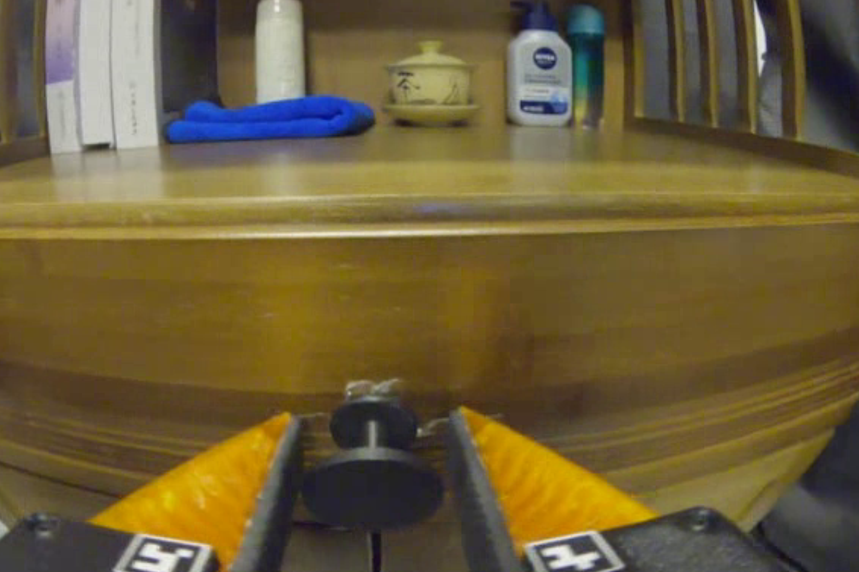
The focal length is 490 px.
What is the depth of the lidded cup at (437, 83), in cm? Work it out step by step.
Physical size ≈ 6.9 cm
Opposite edges: (389, 83), (471, 83)
Apparent size = 471 - 389 = 82 px
Depth = focal length × physical size / apparent size = 490 × 6.9 / 82 = 41.2 cm
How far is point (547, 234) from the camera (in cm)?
12.4
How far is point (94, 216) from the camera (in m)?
0.131
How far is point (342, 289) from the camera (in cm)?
12.8
